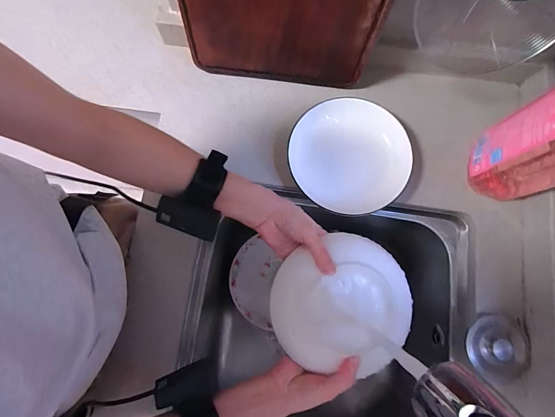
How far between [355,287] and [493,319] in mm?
246

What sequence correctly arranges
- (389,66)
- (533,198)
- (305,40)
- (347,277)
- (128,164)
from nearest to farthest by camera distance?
1. (128,164)
2. (347,277)
3. (305,40)
4. (533,198)
5. (389,66)

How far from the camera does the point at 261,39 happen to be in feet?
1.438

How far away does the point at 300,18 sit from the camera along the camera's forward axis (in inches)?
15.92

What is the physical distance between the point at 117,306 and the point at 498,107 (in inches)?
24.78

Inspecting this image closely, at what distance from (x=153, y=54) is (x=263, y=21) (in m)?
0.227

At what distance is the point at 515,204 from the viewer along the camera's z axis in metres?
0.497

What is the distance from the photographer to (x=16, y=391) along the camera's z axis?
194 millimetres

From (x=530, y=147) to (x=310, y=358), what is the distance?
35.9cm

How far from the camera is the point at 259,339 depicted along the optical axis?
0.878 meters

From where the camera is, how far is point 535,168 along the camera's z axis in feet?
1.292

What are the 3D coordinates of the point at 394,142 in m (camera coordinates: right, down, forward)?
(0.165, -0.094, 0.462)

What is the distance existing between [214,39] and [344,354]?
1.494ft

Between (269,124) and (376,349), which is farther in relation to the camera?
(269,124)

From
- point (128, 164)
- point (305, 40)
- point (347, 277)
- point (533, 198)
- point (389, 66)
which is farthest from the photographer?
point (389, 66)

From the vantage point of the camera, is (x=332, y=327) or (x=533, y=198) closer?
(x=332, y=327)

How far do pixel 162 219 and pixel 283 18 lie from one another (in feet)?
0.964

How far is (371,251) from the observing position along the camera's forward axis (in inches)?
16.00

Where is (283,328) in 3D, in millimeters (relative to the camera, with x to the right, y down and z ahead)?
(6, 150, 396)

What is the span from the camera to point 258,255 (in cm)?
62.4

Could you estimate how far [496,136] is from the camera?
0.466m

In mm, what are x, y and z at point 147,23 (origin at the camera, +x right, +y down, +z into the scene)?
(-238, -337, 567)

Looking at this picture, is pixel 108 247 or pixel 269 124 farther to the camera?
pixel 269 124
